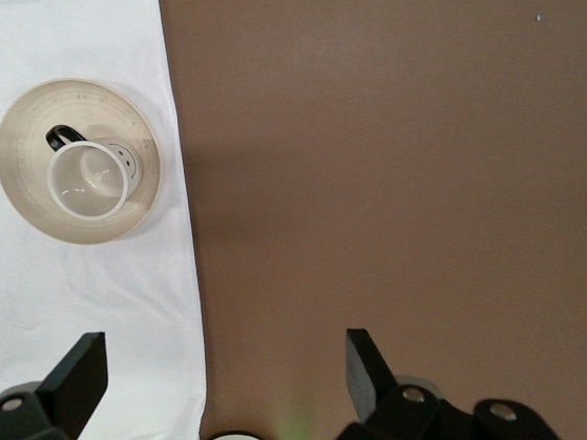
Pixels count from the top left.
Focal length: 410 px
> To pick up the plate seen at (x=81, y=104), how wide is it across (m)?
0.225
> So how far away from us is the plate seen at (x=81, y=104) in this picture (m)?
0.538
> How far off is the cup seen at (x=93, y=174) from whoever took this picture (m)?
0.562
